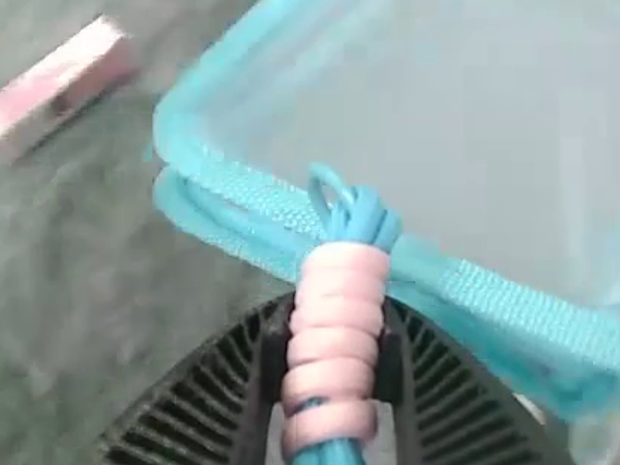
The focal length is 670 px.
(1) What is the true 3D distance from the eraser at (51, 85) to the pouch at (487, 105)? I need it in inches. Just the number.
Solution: 6.7
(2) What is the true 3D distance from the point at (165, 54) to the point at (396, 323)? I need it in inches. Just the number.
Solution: 8.2
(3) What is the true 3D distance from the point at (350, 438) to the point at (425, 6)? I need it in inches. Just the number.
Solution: 8.5
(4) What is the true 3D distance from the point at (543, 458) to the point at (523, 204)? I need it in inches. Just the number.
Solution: 6.5
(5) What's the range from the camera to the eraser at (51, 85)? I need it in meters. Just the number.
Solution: 0.274
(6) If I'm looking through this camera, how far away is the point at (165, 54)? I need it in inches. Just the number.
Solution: 11.6
